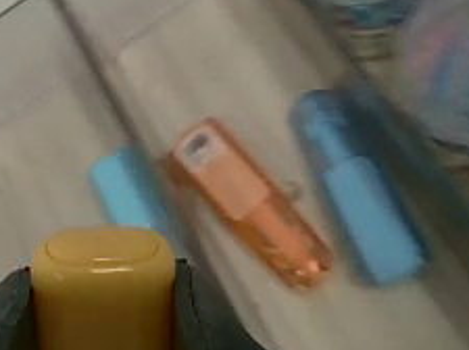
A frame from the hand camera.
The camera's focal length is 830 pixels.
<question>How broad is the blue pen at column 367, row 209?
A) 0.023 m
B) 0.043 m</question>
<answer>A) 0.023 m</answer>
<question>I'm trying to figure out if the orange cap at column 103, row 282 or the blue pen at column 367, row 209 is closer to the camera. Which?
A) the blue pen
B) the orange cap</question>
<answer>B) the orange cap</answer>
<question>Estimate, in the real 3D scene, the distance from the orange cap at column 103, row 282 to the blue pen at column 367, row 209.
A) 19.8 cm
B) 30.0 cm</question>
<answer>A) 19.8 cm</answer>
